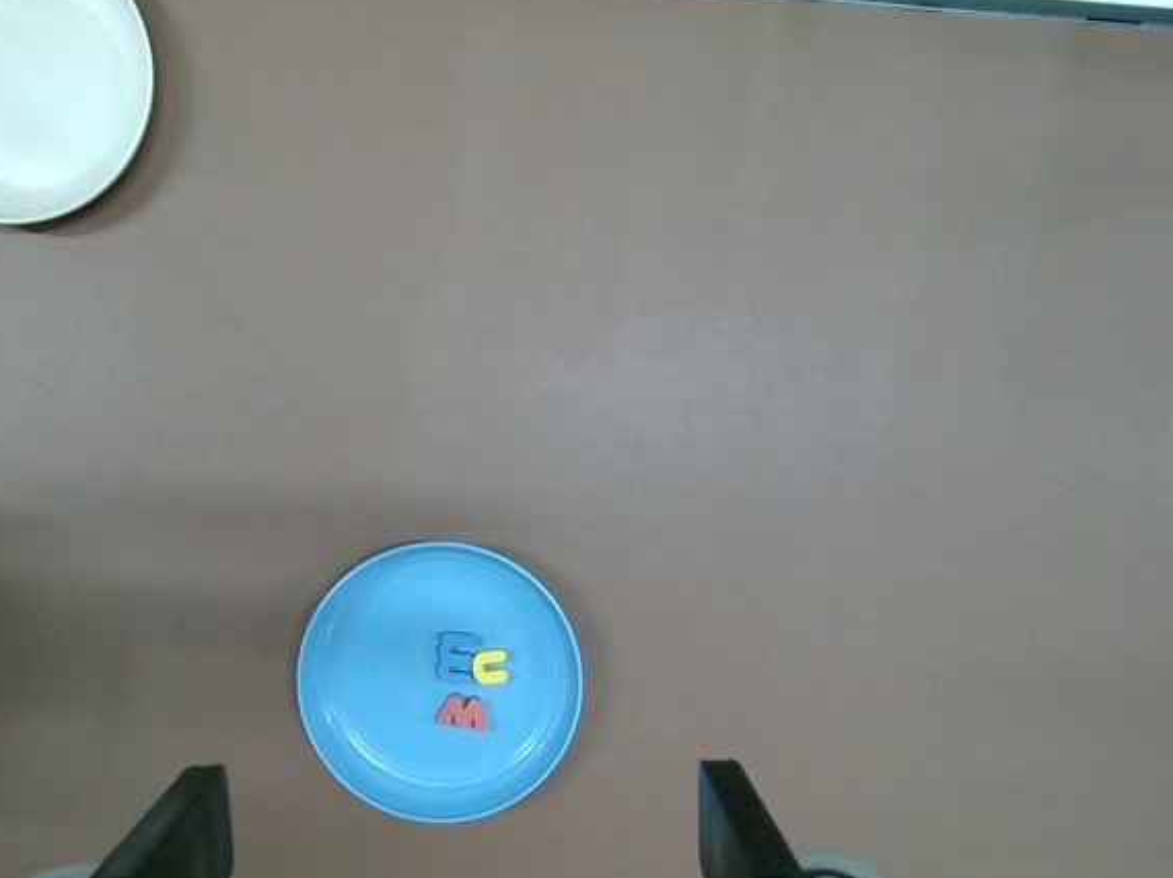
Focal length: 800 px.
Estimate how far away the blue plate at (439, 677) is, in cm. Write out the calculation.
Real span ≈ 19.7 cm
Opposite edges: (297, 682), (581, 682)
Span in the image = 581 - 297 = 284 px
Distance = focal length · real span / span in the image = 800 · 19.7 / 284 = 55.5 cm
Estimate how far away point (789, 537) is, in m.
0.562
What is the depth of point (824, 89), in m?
0.547
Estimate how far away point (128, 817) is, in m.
0.584
